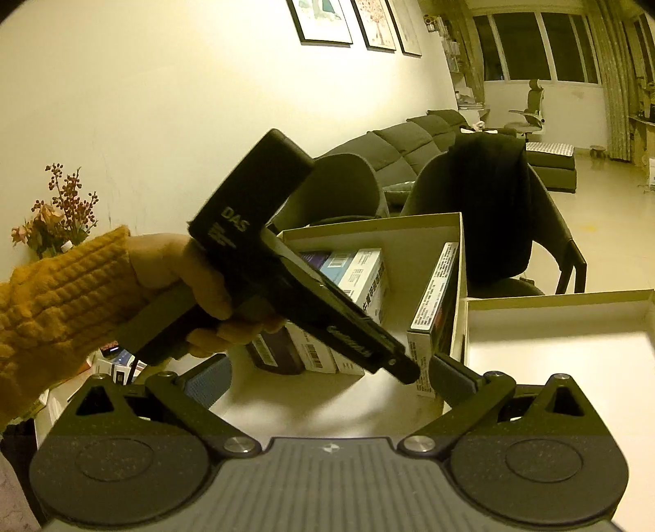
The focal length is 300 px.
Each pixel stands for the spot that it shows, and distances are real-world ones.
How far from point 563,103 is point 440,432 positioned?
4.600 m

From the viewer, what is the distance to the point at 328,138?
1446 millimetres

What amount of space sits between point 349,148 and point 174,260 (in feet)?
4.833

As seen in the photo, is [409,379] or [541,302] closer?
[409,379]

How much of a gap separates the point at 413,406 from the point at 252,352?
19.0cm

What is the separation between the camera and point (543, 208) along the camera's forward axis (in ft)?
2.070

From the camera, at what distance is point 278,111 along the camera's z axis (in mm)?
1172

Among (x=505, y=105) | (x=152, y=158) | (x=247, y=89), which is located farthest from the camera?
(x=505, y=105)

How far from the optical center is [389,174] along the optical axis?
153.1cm

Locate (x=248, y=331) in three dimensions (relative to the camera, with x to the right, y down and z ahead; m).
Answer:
(-0.056, 0.032, 0.200)

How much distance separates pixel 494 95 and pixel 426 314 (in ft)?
14.732

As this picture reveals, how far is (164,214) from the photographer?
34.21 inches

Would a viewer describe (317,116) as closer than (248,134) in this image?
No

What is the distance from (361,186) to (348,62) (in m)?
1.092

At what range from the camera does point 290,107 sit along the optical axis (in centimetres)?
121.9

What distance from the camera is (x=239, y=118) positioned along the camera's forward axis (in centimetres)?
102.9

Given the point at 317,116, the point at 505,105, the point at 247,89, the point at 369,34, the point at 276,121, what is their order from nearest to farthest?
the point at 247,89, the point at 276,121, the point at 317,116, the point at 369,34, the point at 505,105

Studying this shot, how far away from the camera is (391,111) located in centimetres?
193.5

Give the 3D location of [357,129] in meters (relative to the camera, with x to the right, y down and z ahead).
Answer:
(0.152, -0.895, 1.628)

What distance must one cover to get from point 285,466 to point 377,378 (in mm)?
271

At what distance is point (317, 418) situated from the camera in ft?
0.934

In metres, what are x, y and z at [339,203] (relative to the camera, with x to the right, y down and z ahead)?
(0.034, -0.306, 1.148)

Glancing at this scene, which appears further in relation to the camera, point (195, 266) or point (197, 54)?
point (197, 54)
